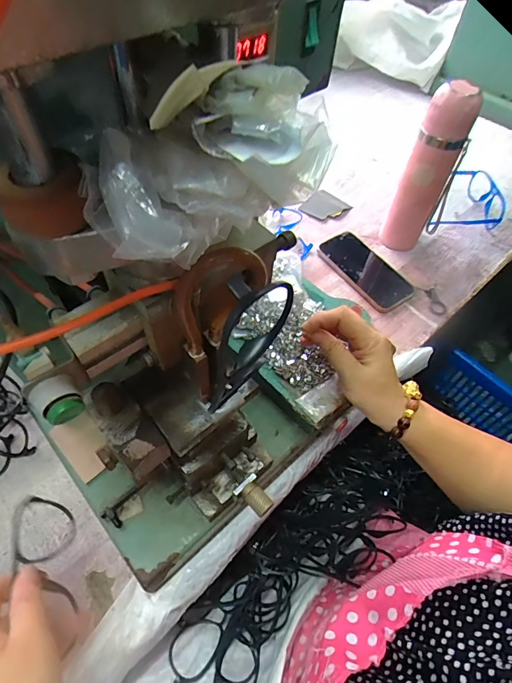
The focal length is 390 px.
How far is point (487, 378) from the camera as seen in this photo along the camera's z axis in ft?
3.11

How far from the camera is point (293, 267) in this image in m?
0.51

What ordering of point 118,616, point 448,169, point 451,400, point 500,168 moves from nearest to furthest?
point 118,616 < point 448,169 < point 500,168 < point 451,400

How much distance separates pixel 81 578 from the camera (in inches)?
14.95

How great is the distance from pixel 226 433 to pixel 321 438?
163 mm

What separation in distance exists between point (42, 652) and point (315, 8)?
1.496 feet

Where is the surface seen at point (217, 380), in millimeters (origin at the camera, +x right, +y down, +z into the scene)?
(-27, 28, 277)

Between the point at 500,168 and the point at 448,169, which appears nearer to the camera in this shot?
the point at 448,169

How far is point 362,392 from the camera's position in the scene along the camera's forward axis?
0.38 m

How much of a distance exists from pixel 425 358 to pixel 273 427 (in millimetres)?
259

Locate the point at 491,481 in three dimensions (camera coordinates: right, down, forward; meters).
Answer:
(0.221, 0.131, 0.368)

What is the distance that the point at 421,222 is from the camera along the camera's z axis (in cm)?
63.8

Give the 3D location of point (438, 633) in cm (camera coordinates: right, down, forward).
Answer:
(11.6, 18.6, 25.0)

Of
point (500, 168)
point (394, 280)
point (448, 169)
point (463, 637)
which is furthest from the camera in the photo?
point (500, 168)

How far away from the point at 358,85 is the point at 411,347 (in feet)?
2.91

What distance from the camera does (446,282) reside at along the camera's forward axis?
62.9cm

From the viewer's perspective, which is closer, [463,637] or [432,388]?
[463,637]

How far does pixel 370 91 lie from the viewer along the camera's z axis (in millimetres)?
1092

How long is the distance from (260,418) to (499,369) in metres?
1.38

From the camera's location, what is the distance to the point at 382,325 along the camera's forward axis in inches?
22.90

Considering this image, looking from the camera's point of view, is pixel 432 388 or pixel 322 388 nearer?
pixel 322 388

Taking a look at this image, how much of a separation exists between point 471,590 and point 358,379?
0.601 feet

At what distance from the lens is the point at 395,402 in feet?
1.27
